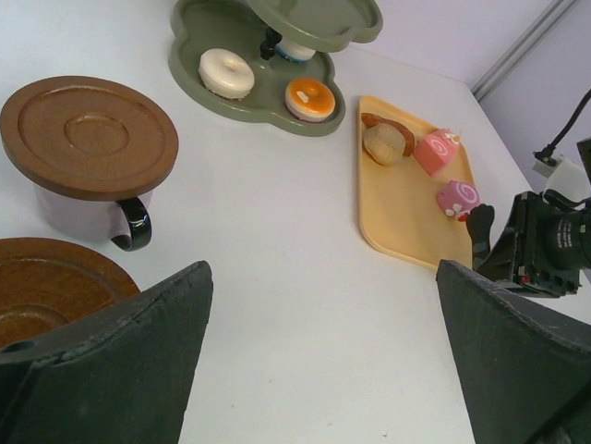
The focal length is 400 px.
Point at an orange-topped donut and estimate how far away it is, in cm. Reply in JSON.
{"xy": [308, 94], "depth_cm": 54.2}
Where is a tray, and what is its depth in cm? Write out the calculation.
Position in the image: (213, 23)
Opposite edges: (172, 24), (338, 124)
Size in pixels = √((338 - 172)² + (124 - 24)²) = 194 px
Actual size ≈ 26.3 cm
Distance = focal length × actual size / size in pixels = 400 × 26.3 / 194 = 54.2 cm
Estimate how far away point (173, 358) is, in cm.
11.1
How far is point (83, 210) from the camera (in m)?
0.28
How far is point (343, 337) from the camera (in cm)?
39.7
